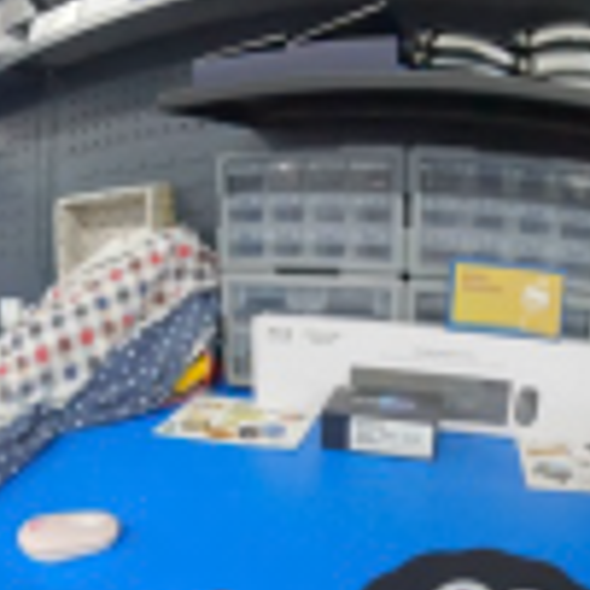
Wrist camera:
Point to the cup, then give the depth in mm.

not found

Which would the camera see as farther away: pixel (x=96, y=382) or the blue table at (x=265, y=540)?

pixel (x=96, y=382)

